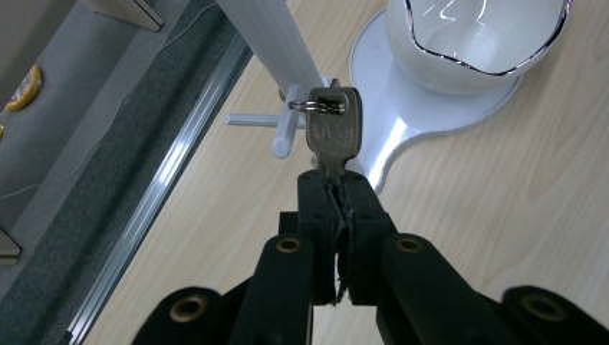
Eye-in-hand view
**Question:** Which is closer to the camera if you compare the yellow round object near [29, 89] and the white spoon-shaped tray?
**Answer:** white spoon-shaped tray

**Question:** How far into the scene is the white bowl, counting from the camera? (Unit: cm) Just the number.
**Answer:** 31.3

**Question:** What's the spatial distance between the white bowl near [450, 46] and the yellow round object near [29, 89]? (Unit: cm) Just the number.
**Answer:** 180.4

